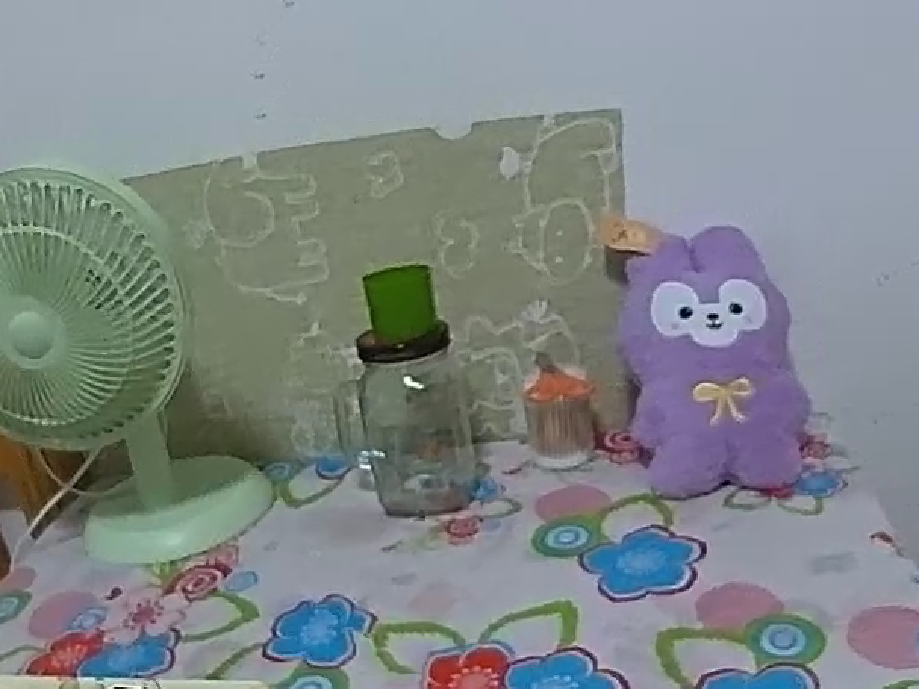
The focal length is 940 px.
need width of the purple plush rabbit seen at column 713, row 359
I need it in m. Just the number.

0.131

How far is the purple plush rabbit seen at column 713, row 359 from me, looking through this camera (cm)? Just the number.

69.4

